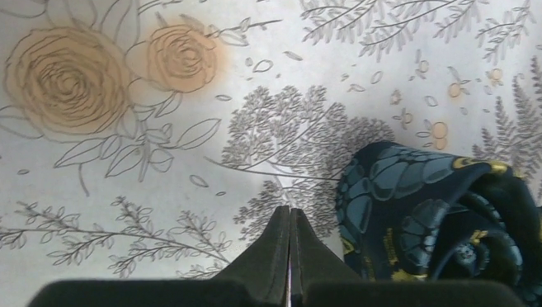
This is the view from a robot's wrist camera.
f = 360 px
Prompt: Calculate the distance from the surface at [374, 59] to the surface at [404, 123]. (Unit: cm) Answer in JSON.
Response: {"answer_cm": 3.9}

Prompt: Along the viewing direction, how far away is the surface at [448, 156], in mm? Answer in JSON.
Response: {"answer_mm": 140}

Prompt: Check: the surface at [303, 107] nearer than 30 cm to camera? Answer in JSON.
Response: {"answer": true}

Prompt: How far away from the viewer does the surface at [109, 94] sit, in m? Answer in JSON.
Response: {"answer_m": 0.139}

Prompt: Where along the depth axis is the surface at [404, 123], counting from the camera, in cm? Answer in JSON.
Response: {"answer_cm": 18.5}

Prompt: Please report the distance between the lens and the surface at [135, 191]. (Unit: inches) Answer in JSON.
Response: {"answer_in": 5.8}

